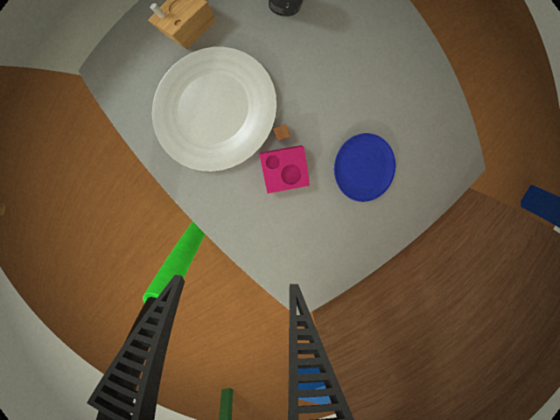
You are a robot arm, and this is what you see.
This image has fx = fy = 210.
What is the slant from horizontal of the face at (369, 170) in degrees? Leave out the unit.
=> 0
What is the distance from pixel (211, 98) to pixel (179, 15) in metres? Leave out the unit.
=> 0.181
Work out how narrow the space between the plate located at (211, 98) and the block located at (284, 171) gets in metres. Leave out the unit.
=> 0.007
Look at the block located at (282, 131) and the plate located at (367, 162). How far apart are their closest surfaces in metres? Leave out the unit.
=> 0.101
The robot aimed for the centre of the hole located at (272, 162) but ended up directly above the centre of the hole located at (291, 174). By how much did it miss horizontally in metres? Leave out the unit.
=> 0.042
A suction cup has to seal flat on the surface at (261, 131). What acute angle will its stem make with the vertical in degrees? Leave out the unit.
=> 16
